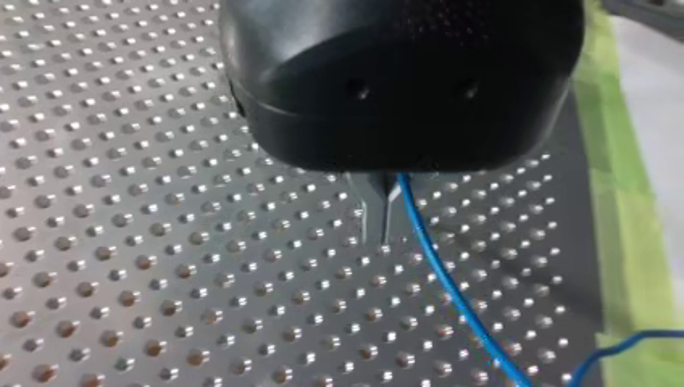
How far does the camera sit from the green tape at (621, 200)? Report lengths in centimetres. Roughly is fine.
Answer:
roughly 35 centimeters
Estimate the camera's range to pixel (225, 237). Report lengths in centimetres. Roughly is fine.
Answer:
roughly 27 centimeters
Which is farther from the spot the photo was taken from, pixel (150, 70) or pixel (89, 252)?
Answer:
pixel (150, 70)
Need to know how much deeper pixel (546, 300) is than pixel (23, 212). Report lengths in centimetres. Roughly is fine.
Answer:
roughly 4 centimeters
What is the depth value of pixel (73, 26)? Report lengths in centimetres. Roughly is fine.
Answer:
roughly 32 centimeters
